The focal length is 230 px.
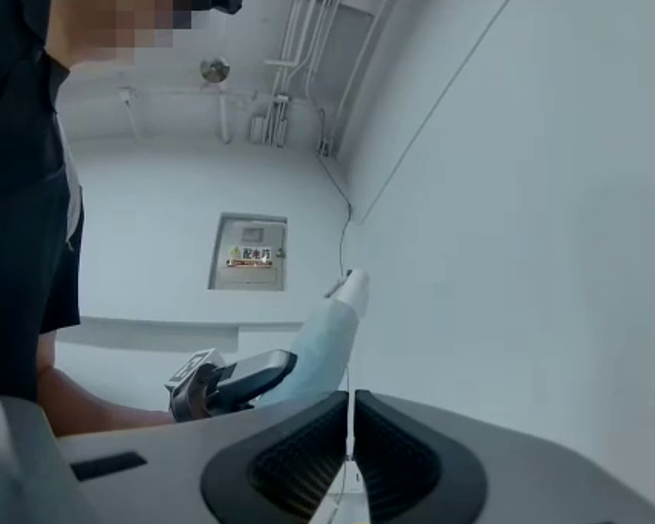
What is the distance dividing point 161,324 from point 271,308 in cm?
66.8

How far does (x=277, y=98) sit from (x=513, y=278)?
6.263 feet

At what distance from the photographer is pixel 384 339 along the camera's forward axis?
3.645ft

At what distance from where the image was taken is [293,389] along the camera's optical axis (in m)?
0.163

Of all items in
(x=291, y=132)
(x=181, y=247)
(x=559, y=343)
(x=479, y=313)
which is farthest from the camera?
(x=291, y=132)

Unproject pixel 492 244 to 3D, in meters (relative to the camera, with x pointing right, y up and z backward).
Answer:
(0.468, 0.058, -0.566)

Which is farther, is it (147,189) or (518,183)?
(147,189)

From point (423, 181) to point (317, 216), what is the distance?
0.917 metres

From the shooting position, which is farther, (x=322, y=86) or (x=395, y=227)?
(x=322, y=86)

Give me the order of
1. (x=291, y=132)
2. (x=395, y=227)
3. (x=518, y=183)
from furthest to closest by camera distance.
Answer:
(x=291, y=132) → (x=395, y=227) → (x=518, y=183)

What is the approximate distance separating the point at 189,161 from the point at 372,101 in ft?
4.822

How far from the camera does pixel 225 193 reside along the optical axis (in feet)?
5.352

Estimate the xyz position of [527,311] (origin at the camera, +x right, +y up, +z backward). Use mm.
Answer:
(490, -116, -439)

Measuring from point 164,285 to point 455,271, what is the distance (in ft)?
4.958

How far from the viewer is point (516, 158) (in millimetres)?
485

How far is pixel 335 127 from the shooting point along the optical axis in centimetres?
182.4

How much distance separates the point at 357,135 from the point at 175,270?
1603mm

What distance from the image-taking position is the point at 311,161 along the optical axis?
1.959m

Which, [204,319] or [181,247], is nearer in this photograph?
[204,319]

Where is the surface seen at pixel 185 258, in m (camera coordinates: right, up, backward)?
(-0.887, 0.034, -1.361)

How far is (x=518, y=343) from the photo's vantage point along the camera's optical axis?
0.449 m

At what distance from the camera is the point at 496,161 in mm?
551

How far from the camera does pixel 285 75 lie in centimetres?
145.8
